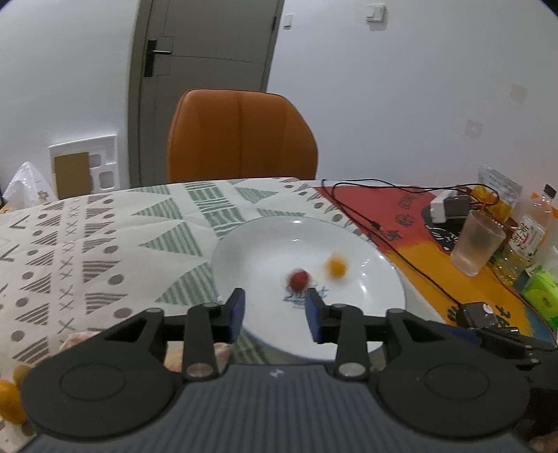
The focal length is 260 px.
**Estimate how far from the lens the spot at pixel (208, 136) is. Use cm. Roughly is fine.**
63 centimeters

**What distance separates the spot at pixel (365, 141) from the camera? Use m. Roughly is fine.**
0.97 meters

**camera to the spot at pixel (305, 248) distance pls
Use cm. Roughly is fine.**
33 centimeters

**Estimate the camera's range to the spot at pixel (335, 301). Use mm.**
271 millimeters

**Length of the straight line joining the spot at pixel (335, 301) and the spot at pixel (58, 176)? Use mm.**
1642 millimeters

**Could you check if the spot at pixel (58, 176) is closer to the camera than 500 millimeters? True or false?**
false

